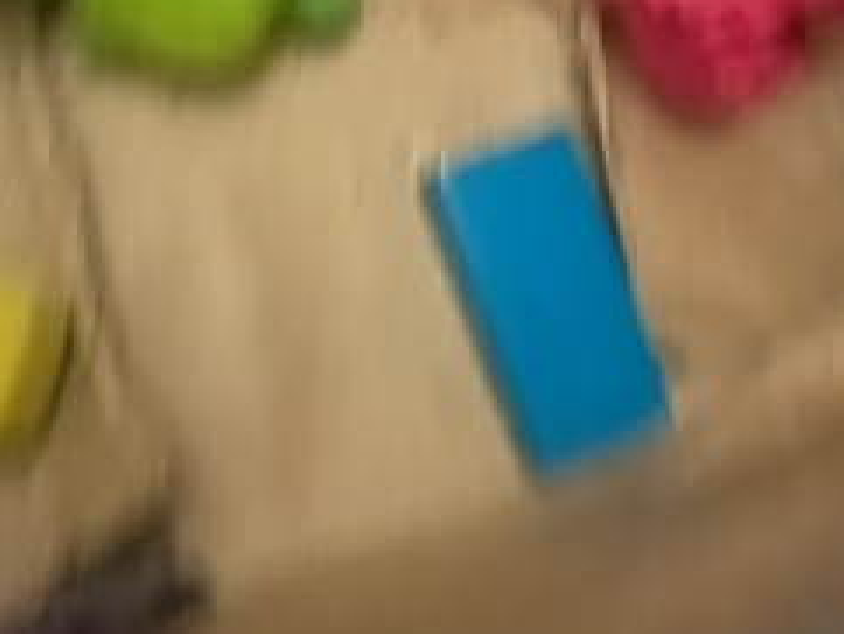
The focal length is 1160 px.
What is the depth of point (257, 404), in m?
0.233
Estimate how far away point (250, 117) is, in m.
0.238
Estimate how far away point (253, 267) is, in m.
0.236
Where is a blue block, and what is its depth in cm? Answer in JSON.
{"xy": [530, 246], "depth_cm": 23.5}
